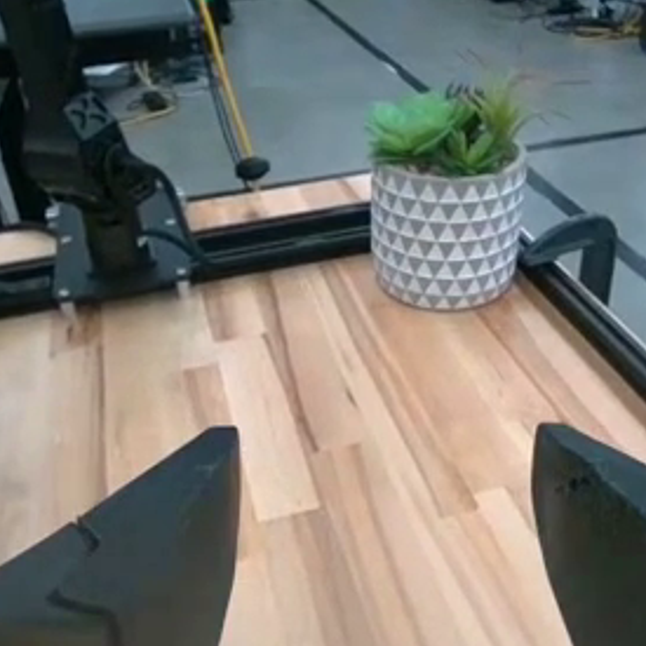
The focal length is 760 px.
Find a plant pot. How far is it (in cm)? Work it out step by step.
Location: (445, 217)
Endpoints: (372, 229), (517, 229)
Apparent size = 517 − 372 = 145 px
Physical size ≈ 12.4 cm
Distance from the camera = focal length × physical size / apparent size = 760 × 12.4 / 145 = 65.0 cm
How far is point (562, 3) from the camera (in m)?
4.868
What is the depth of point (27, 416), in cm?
58.3
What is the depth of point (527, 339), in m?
0.627
